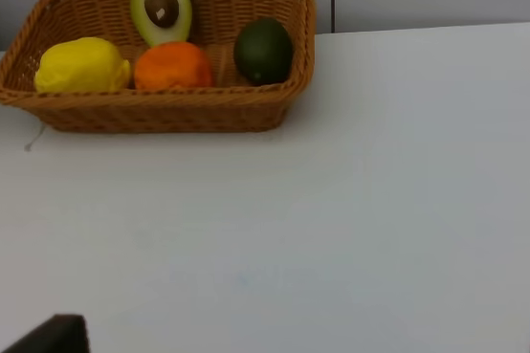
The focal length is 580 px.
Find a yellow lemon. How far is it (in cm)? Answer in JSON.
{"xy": [86, 63], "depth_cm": 54.2}
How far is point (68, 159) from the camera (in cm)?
53.6
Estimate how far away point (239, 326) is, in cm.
41.2
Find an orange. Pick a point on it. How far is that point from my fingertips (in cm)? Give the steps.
Where the fingertips would meet: pixel (306, 334), depth ≈ 12.0 cm
Orange: pixel (171, 65), depth ≈ 53.5 cm
Forward = object depth − fingertip depth = 53.5 − 12.0 = 41.5 cm
Right of the fingertips ≈ -11.5 cm
Down from the fingertips ≈ -14.3 cm
Straight-line distance = √(forward² + right² + down²) = √(41.5² + (-11.5)² + (-14.3)²) = 45.4 cm
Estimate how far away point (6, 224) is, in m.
0.49
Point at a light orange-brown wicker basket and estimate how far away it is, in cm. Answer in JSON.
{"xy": [69, 14], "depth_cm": 63.0}
